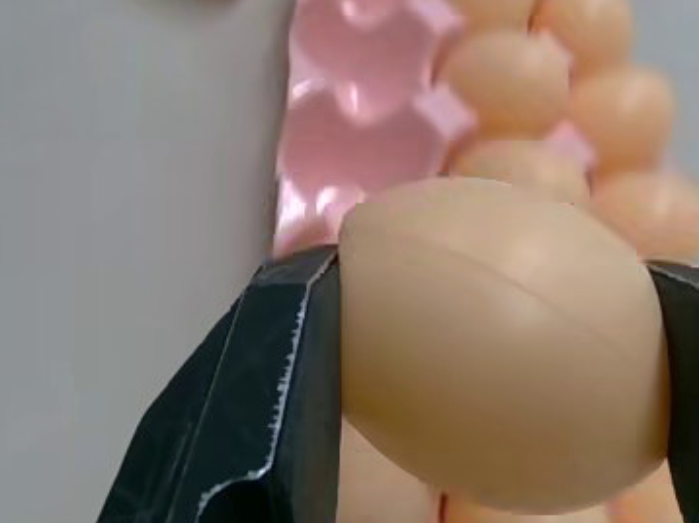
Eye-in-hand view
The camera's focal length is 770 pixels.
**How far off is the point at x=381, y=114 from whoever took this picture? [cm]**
23.0 cm.

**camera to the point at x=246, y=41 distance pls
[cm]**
The point at x=246, y=41 sits about 26.4 cm away.

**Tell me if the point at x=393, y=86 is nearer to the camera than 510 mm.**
yes

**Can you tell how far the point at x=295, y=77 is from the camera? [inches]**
Looks like 8.5 in.

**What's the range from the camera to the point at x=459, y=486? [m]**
Estimated at 0.092 m.

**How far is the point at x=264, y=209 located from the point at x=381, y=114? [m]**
roughly 0.045 m

